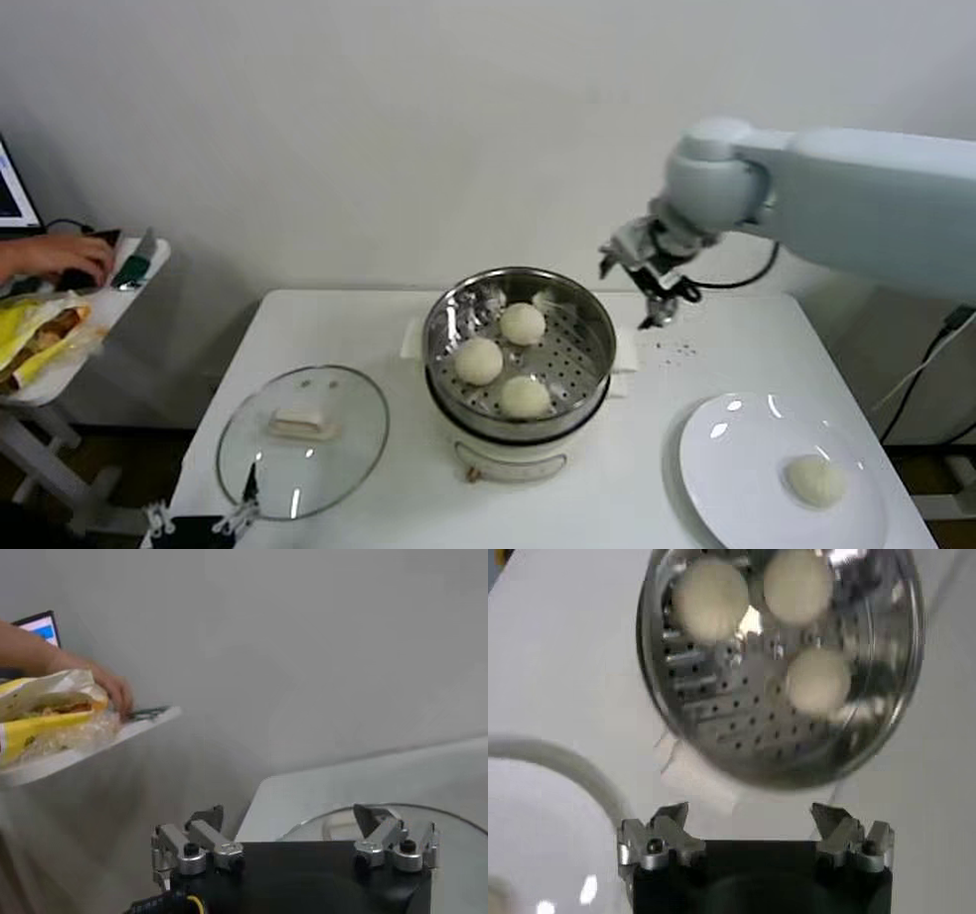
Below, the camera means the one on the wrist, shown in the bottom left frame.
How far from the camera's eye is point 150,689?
78.1cm

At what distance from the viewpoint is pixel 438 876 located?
0.314 m

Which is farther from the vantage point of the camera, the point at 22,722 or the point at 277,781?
the point at 277,781

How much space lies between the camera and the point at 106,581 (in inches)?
29.23

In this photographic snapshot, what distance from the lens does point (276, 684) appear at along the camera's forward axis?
70.0 cm

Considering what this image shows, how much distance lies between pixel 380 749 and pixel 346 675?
0.176 metres

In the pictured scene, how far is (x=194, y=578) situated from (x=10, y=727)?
482 millimetres

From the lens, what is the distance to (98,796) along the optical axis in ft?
2.945

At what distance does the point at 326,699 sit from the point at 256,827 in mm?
316

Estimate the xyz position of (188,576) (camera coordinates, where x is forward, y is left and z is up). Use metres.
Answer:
(0.691, 0.114, 0.323)

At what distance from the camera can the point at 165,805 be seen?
84.9 cm

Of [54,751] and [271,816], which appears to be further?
[271,816]

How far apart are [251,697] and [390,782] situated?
0.340m

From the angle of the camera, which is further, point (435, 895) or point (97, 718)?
point (97, 718)

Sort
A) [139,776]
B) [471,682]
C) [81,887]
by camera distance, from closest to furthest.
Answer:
[471,682]
[139,776]
[81,887]

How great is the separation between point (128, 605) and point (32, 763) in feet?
1.633

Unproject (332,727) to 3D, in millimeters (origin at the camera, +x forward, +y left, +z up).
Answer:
(690, -192, 9)

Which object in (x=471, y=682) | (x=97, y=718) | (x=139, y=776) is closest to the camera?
(x=97, y=718)

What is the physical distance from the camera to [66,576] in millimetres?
764

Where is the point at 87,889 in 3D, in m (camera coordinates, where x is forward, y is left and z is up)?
(0.993, 0.460, -0.467)

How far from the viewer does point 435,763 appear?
552 millimetres

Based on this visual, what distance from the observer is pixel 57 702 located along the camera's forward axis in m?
0.421

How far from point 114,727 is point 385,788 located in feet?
1.373
